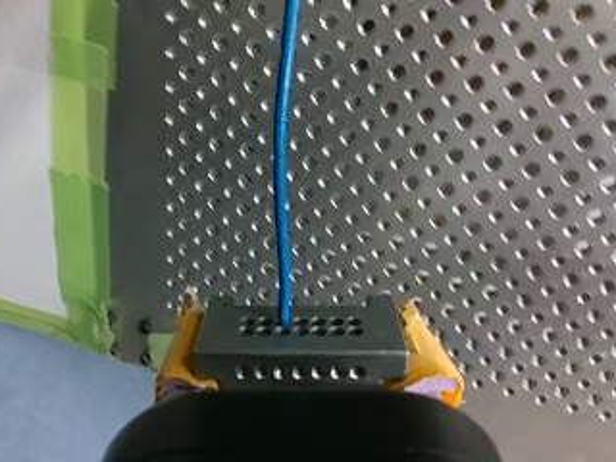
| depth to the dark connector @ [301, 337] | 113mm |
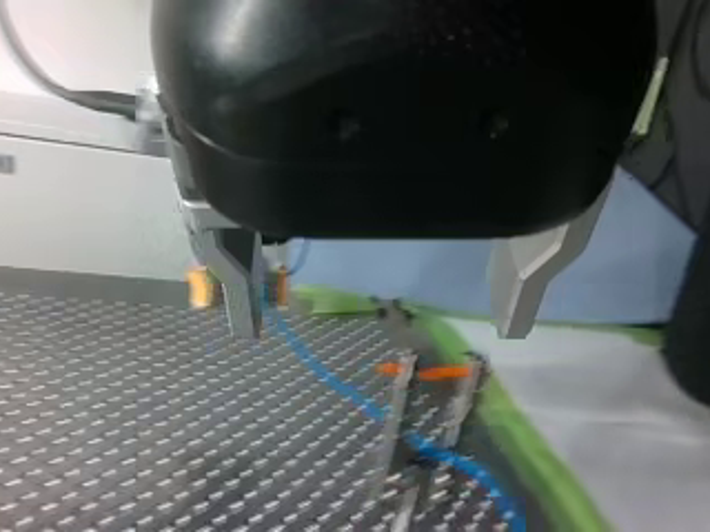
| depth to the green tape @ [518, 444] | 508mm |
